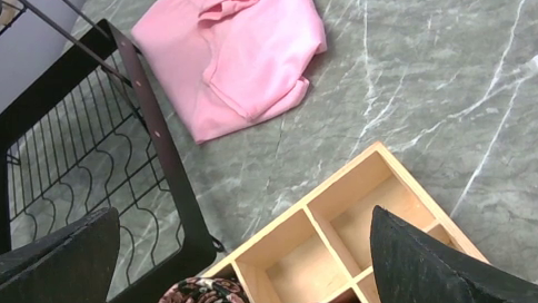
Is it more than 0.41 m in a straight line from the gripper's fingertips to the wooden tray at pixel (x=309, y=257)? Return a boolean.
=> False
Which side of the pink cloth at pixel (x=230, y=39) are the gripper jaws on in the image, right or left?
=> Right
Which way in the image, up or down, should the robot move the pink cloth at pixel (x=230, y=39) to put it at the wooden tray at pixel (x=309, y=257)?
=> Down
